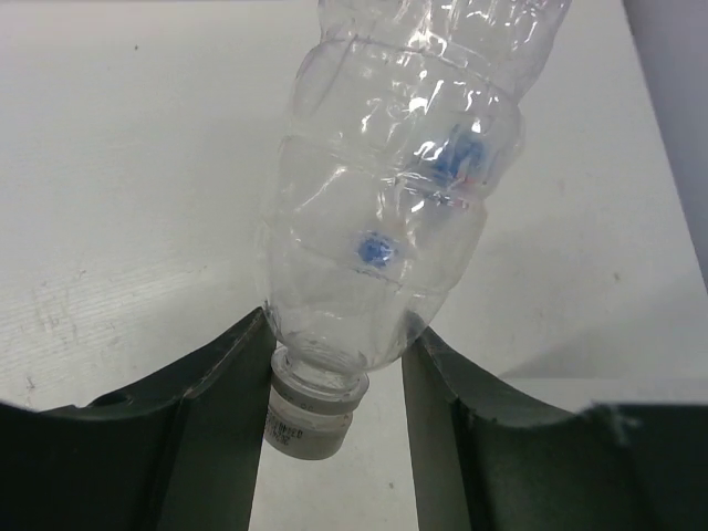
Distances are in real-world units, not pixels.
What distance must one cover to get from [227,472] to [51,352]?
28.7 cm

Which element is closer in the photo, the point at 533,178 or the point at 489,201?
the point at 489,201

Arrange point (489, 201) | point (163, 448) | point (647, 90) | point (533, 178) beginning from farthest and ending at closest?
point (647, 90), point (533, 178), point (489, 201), point (163, 448)

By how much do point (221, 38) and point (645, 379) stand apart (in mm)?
636

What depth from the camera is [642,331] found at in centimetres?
57.0

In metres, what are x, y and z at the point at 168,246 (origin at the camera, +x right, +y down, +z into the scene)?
(-0.148, -0.020, 0.350)

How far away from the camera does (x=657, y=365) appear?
575 mm

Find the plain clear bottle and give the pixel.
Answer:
[387,199]

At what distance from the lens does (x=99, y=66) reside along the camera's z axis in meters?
0.342

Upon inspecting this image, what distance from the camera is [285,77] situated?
1.329 feet

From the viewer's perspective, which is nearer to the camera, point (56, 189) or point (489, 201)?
point (56, 189)

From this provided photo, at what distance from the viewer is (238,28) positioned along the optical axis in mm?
392

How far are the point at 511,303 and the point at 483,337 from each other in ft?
0.181

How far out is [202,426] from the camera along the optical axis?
0.079m

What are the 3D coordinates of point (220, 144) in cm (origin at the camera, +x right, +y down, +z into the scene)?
(-11.3, -10.9, 37.5)

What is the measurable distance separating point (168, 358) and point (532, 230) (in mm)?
412

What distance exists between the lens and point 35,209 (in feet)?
1.033

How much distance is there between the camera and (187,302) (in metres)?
0.351
